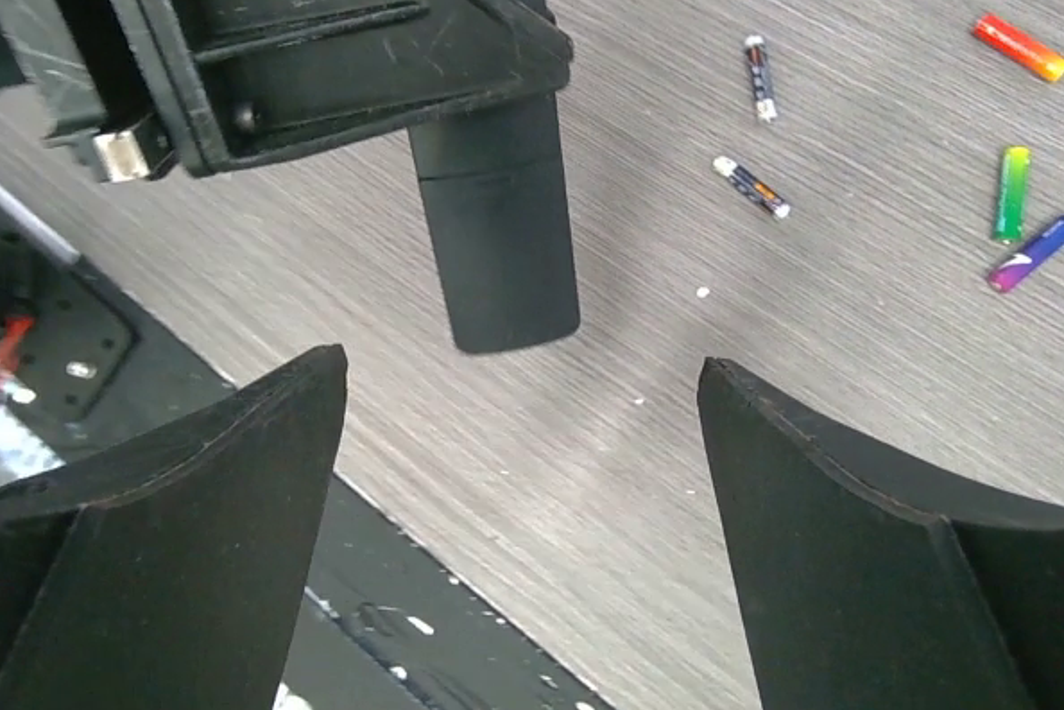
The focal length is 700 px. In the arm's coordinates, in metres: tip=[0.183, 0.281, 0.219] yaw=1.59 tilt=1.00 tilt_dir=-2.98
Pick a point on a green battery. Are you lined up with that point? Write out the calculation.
Green battery: pixel (1018, 158)
Where the gripper would land if lowered vertically: (616, 367)
Offset right in the picture: about 0.182 m
Offset up in the picture: about 0.094 m
Picture right, in the arm's axes = (cos(yaw), sin(yaw)) = (cos(1.59), sin(1.59)) = (-0.019, 1.000)
Picture up, in the arm's axes = (-sin(yaw), cos(yaw)) = (-1.000, -0.019)
Move = offset right * picture right + offset up * picture up = 0.182 * (-0.019, 1.000) + 0.094 * (-1.000, -0.019) = (-0.097, 0.180) m
New position = tip + move = (0.183, 0.281) + (-0.097, 0.180) = (0.086, 0.461) m
Distance to move = sqrt((-0.097)^2 + 0.180^2) = 0.204 m
Lined up (within 0.02 m)? 0.204 >= 0.02, so no
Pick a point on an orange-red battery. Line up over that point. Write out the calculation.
Orange-red battery: pixel (1050, 65)
Where the gripper would land if lowered vertically: (616, 367)
Offset right in the picture: about 0.197 m
Offset up in the picture: about 0.135 m
Picture right, in the arm's axes = (cos(yaw), sin(yaw)) = (cos(1.59), sin(1.59)) = (-0.019, 1.000)
Picture up, in the arm's axes = (-sin(yaw), cos(yaw)) = (-1.000, -0.019)
Move = offset right * picture right + offset up * picture up = 0.197 * (-0.019, 1.000) + 0.135 * (-1.000, -0.019) = (-0.139, 0.194) m
New position = tip + move = (0.183, 0.281) + (-0.139, 0.194) = (0.044, 0.475) m
Distance to move = sqrt((-0.139)^2 + 0.194^2) = 0.239 m
Lined up to begin with (within 0.02 m)? 0.239 >= 0.02, so no
